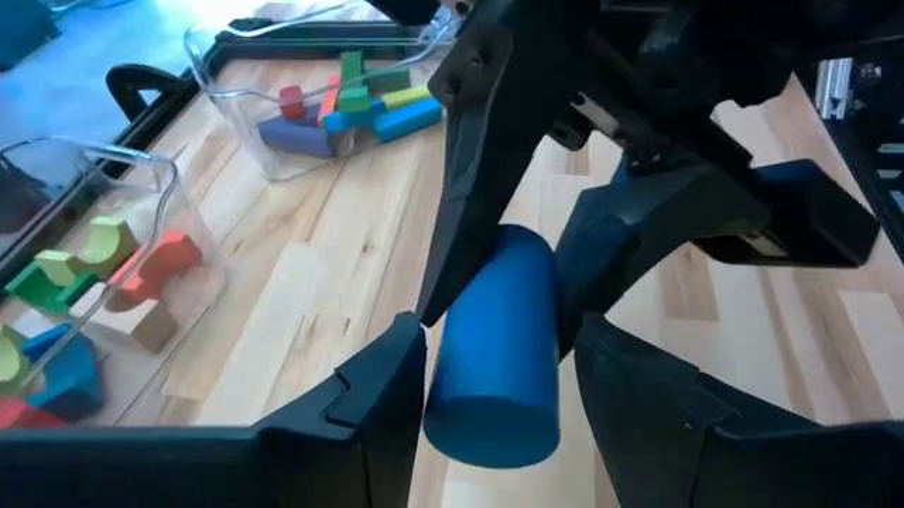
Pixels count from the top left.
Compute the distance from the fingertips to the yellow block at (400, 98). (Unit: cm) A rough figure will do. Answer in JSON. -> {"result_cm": 45}
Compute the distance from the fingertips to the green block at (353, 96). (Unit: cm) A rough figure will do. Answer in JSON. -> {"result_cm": 42}
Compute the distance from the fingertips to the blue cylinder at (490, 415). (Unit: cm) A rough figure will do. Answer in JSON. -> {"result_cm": 2}
